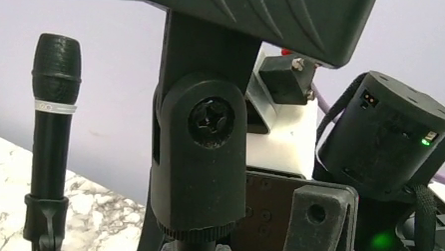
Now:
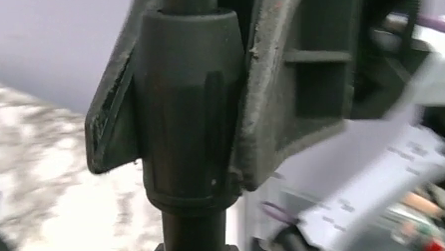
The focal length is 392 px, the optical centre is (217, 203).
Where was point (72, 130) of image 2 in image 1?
[136, 220]
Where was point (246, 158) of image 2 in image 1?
moved
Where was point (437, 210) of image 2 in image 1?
out of view
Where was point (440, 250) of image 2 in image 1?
out of view
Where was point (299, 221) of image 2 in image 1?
out of view
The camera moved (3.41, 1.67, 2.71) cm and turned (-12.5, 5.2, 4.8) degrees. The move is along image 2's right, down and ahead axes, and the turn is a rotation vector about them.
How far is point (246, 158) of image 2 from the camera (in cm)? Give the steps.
Same point in image 1: it moved, so can't triangulate
Estimated depth ~ 7.8 cm
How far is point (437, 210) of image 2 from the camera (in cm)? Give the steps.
Same point in image 1: out of view, so can't triangulate
Estimated depth ~ 101.3 cm
